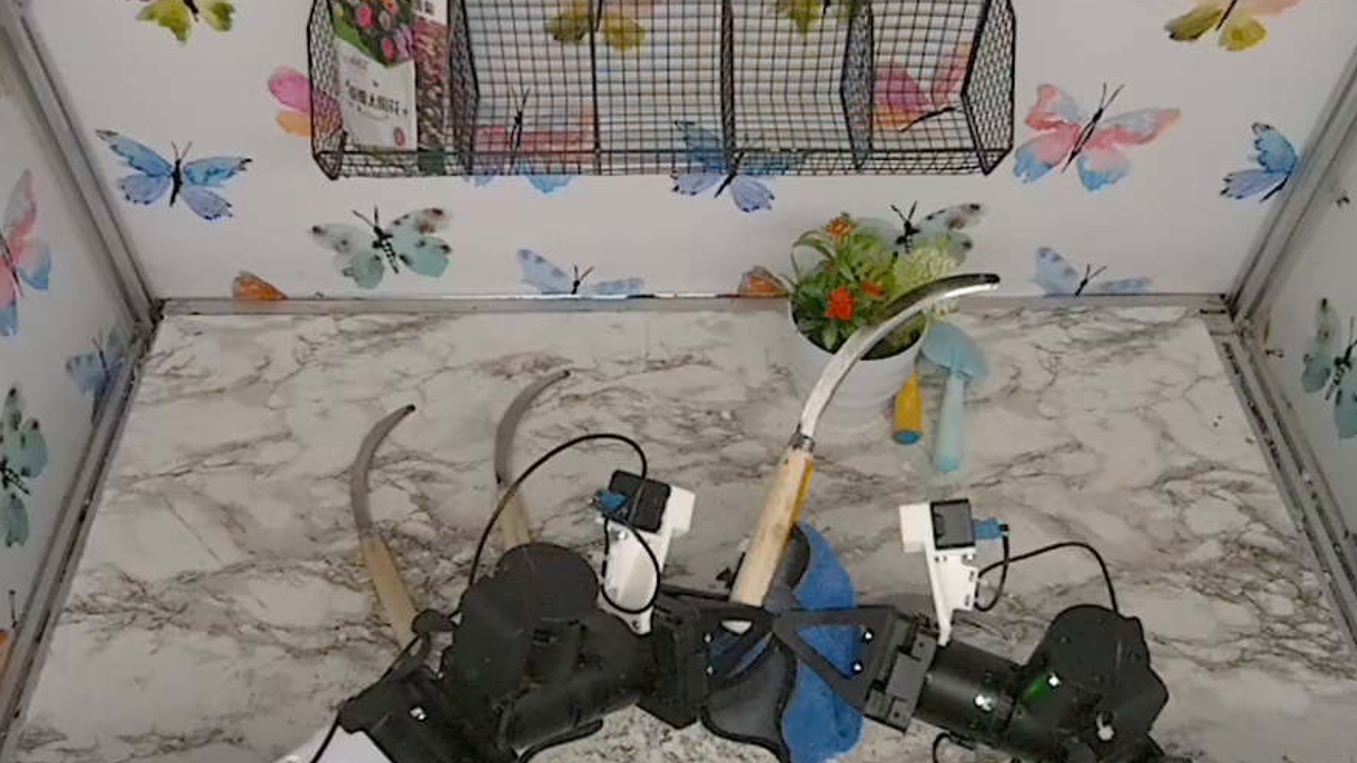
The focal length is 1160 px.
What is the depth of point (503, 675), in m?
0.601
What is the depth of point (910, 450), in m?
1.111
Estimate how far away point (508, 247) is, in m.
1.232
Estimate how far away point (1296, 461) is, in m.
1.160
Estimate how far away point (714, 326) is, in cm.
121.6
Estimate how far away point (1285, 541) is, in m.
1.048
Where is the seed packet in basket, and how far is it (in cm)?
(387, 5), 89.2 cm
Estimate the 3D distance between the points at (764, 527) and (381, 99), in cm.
47.5
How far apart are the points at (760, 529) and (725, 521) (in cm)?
2.4
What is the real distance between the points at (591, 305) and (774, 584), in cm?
57.3
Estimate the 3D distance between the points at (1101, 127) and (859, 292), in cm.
31.5
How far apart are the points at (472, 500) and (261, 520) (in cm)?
19.2
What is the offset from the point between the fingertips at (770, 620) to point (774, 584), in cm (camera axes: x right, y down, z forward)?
0.2, -2.5, -0.9
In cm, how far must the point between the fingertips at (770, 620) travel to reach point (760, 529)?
6.0
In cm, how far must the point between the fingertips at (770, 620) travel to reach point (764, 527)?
6.1
